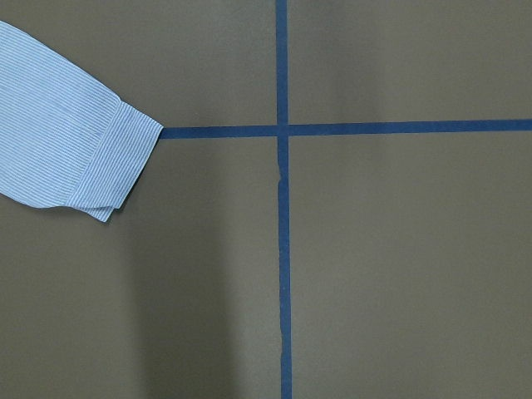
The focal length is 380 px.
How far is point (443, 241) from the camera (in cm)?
34.6
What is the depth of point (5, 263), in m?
0.352
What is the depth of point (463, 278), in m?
0.347
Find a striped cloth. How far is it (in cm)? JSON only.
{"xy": [76, 145], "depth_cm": 34.5}
